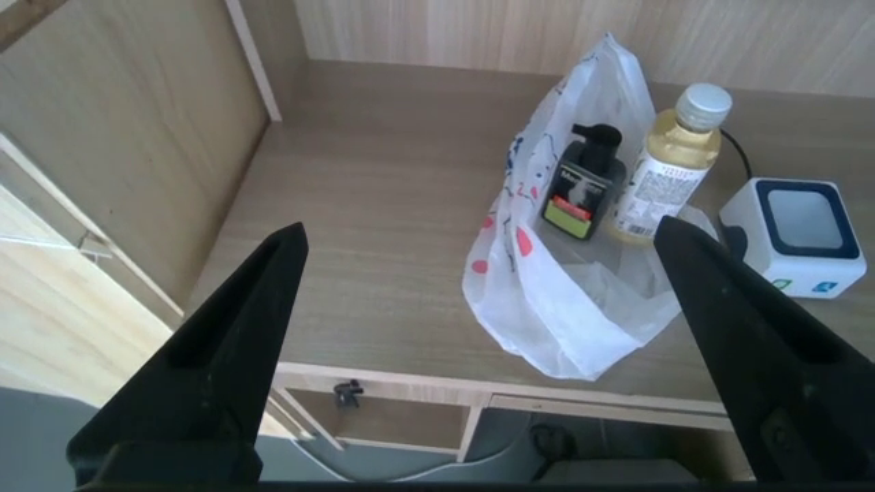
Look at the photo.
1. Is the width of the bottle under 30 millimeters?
no
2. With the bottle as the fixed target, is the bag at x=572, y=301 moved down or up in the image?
up
